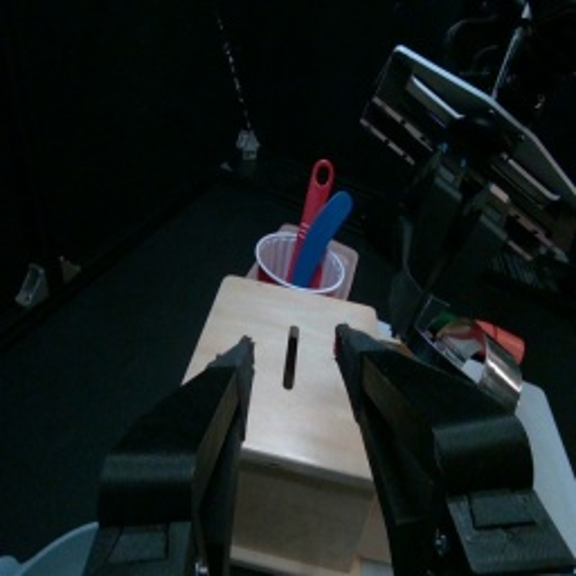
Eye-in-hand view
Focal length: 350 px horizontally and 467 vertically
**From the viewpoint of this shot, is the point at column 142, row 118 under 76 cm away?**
yes

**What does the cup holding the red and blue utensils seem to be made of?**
Clear plastic

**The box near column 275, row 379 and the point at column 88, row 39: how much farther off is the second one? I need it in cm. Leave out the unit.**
16

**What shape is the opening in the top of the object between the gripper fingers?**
A long, narrow slot

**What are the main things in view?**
Slotted wooden box, plastic cup, red and blue utensils, metal utensils, black gripper fingers

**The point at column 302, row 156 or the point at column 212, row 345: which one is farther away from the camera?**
point at column 302, row 156

